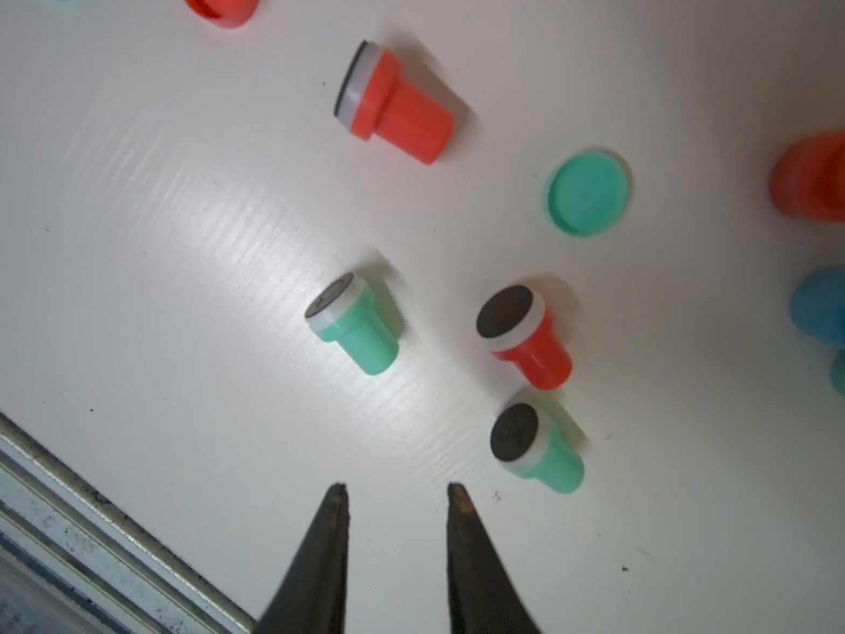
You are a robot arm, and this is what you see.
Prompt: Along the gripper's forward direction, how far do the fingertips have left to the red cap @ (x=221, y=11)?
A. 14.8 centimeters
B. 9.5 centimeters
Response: B

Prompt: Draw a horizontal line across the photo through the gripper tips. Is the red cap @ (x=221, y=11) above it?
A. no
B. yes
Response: B

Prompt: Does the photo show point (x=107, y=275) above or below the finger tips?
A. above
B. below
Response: A

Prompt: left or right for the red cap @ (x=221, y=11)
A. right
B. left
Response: B

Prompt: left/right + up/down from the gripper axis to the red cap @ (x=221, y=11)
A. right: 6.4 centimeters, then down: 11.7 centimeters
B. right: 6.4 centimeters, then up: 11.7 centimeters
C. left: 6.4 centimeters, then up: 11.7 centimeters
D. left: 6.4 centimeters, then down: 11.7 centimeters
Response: C

